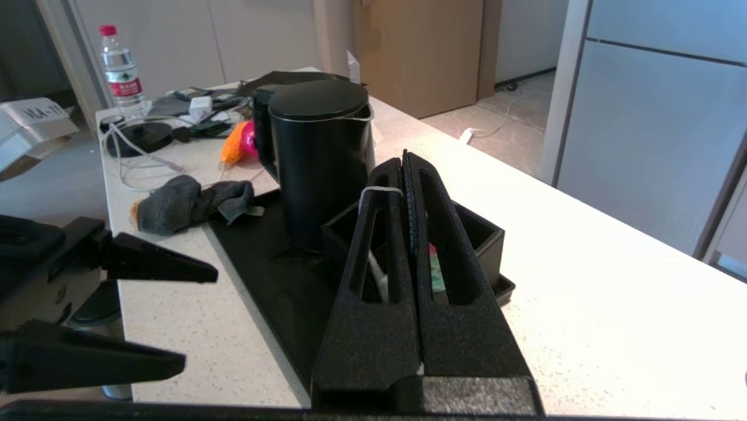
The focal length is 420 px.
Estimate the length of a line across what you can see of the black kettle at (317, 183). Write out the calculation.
True size ≈ 21.2 cm
Edges: (310, 81), (322, 250)
Apparent size = √((322 - 310)² + (250 - 81)²) = 169 px
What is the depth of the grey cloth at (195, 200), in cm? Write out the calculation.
True size ≈ 16.3 cm
Edges: (136, 212), (253, 190)
Apparent size = √((253 - 136)² + (212 - 190)²) = 119 px
Distance from the camera = focal length · true size / apparent size = 420 · 16.3 / 119 = 57.5 cm
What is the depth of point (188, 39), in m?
1.92
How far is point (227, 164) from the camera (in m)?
0.78
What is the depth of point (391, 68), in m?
2.75
